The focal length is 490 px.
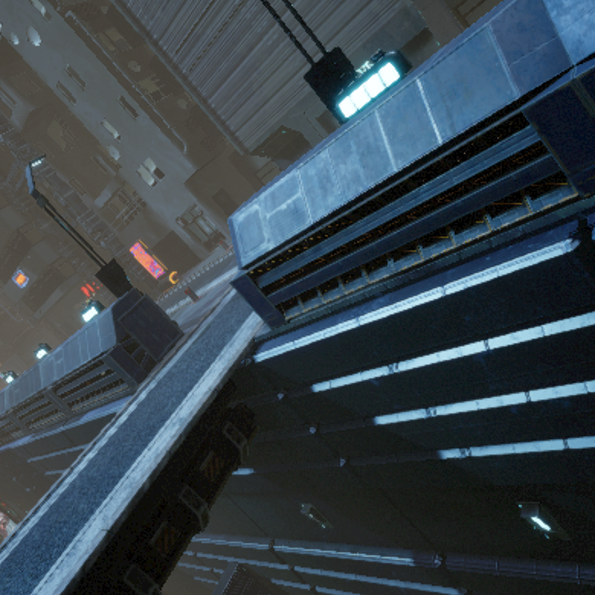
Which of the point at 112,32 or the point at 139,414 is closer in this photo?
the point at 139,414

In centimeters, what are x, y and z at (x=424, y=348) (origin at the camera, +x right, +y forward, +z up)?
(175, 679, -66)

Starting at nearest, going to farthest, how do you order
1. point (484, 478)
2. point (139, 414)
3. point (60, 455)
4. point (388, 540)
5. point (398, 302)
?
1. point (398, 302)
2. point (484, 478)
3. point (139, 414)
4. point (388, 540)
5. point (60, 455)

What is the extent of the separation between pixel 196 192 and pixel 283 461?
18.3 metres

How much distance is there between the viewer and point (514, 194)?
17.9 feet

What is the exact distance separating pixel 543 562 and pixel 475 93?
8475 mm

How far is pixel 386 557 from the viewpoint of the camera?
11869mm

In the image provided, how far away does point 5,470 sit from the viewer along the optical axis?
27.9 meters

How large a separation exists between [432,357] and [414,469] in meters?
2.86

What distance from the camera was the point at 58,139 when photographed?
101 ft

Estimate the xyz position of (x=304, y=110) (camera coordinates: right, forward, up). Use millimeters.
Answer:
(265, 17726, 7107)

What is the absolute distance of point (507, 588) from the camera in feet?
32.7

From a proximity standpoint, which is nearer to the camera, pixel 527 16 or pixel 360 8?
pixel 527 16

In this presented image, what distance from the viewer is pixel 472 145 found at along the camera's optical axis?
17.2 feet

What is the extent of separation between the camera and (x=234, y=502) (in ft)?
48.8

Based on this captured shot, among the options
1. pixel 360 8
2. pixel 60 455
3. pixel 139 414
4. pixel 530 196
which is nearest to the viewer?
pixel 530 196

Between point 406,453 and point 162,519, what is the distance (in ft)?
13.9

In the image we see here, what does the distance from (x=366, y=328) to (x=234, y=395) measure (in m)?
3.98

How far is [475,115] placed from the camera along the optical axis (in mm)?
4986

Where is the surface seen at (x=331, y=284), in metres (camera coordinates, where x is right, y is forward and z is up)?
(0.55, 7.76, 0.24)

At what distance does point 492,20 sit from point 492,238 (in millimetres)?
2383

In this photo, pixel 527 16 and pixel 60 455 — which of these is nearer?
pixel 527 16

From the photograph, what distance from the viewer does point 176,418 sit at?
8.81m
